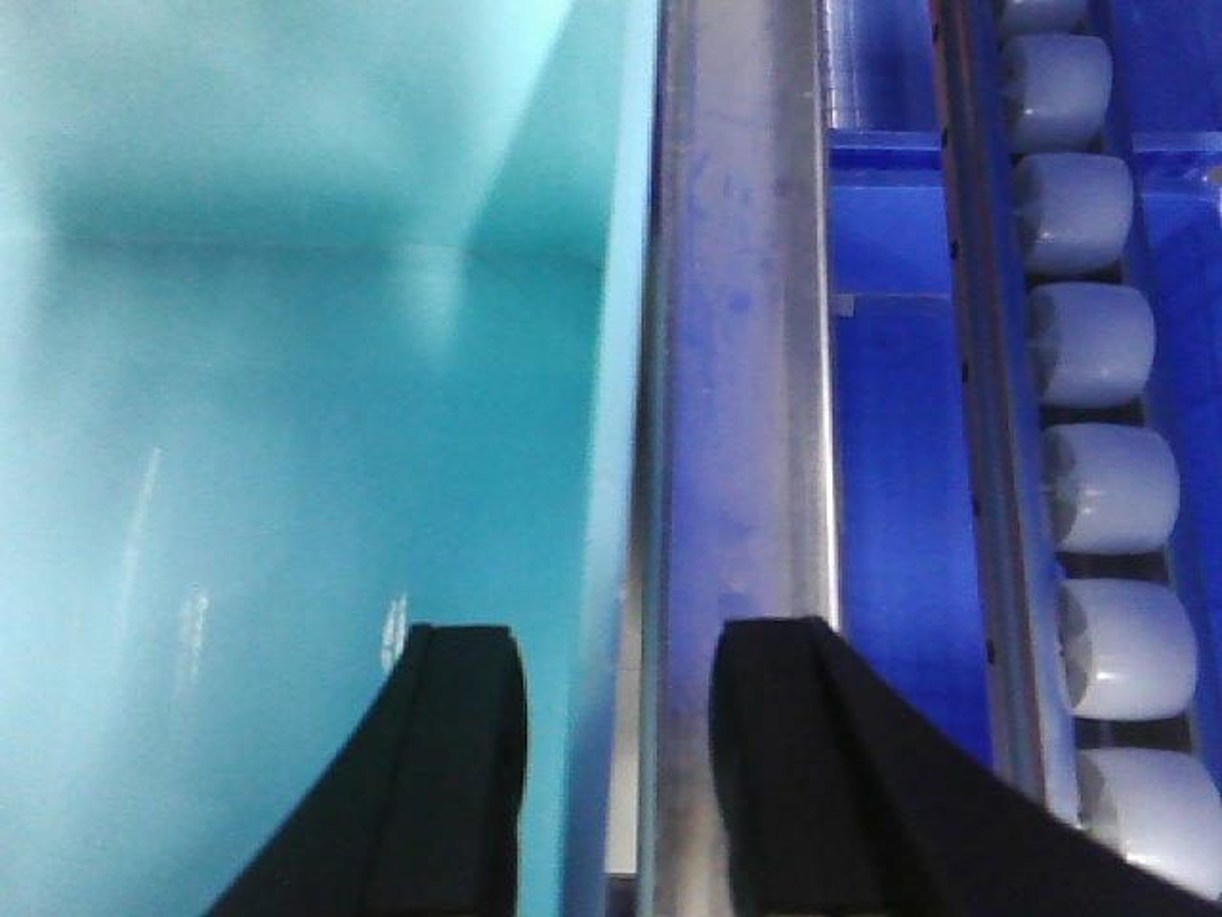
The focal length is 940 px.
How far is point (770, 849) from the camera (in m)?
0.079
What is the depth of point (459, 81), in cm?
20.4
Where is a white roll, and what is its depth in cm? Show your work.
Location: (1110, 472)
Opposite edges: (1111, 425), (1111, 553)
Span in the image = 553 - 425 = 128 px
Actual span ~ 2.9 cm
Depth = focal length * actual span / span in the image = 940 * 2.9 / 128 = 21.3 cm
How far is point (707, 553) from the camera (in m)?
0.202
